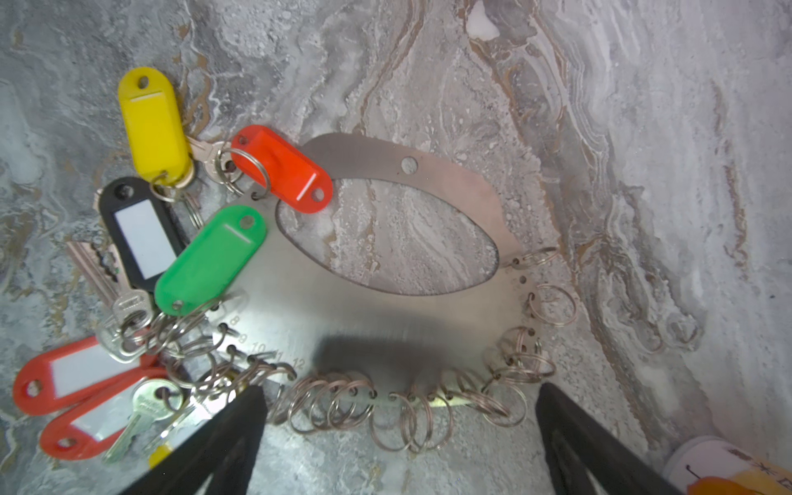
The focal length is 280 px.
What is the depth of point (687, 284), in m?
0.17
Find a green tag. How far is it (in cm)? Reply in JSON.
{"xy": [207, 265], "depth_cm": 11.5}
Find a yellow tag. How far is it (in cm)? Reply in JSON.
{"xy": [147, 98], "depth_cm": 12.0}
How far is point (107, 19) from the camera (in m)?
0.12
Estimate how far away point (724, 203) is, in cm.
18.0
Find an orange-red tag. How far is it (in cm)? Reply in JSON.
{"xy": [301, 184], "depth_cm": 13.0}
